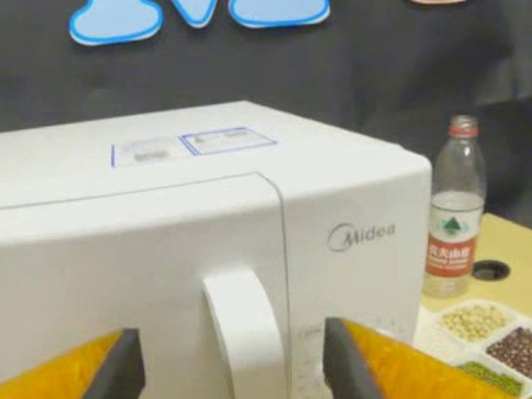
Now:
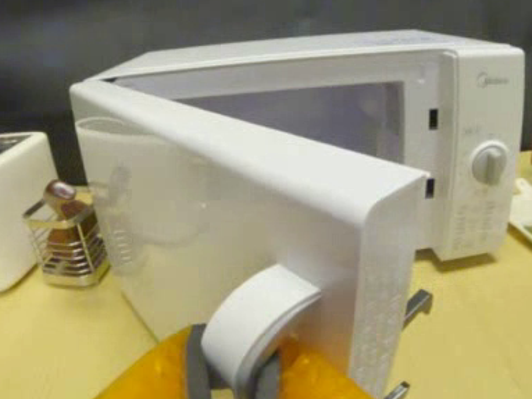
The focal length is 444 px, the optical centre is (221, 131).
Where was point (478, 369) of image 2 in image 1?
out of view
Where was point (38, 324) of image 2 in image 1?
out of view
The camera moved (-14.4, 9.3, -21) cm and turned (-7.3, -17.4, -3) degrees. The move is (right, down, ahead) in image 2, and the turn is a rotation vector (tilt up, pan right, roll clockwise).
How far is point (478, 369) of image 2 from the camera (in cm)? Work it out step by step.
Same point in image 1: out of view, so can't triangulate
Estimated depth ≈ 28.3 cm
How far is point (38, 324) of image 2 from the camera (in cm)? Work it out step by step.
Same point in image 1: out of view, so can't triangulate
Estimated depth ≈ 42.9 cm
